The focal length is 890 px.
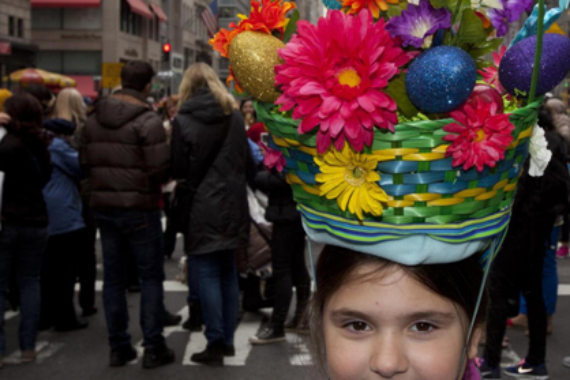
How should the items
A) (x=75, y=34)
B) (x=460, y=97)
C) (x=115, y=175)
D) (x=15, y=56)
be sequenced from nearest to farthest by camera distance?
(x=460, y=97) < (x=115, y=175) < (x=15, y=56) < (x=75, y=34)

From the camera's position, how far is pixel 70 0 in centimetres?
5054

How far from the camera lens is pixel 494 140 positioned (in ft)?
5.34

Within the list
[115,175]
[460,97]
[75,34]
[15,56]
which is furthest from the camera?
[75,34]

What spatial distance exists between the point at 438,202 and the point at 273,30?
55cm

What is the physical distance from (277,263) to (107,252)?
5.08 feet

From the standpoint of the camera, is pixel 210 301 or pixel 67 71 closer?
pixel 210 301

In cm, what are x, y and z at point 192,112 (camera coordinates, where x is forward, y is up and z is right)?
(667, 58, -67)

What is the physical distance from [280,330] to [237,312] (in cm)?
44

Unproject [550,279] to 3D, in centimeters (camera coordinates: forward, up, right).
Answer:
(742, -78, 226)

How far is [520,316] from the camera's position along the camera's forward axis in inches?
327

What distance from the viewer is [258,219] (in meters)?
8.42

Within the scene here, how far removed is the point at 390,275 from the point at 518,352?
5794mm

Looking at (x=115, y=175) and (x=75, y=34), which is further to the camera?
(x=75, y=34)

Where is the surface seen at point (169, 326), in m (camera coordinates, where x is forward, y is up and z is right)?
(8.37, -1.22, -1.02)

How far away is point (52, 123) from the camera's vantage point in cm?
750

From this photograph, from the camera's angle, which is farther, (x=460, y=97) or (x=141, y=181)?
(x=141, y=181)

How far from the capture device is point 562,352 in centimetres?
712

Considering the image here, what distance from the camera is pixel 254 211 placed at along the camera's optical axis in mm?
8436

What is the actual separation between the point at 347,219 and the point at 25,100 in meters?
5.52

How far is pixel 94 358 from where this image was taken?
7.32 meters

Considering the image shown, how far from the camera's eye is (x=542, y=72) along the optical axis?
173cm

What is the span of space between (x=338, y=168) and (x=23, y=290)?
19.1 feet
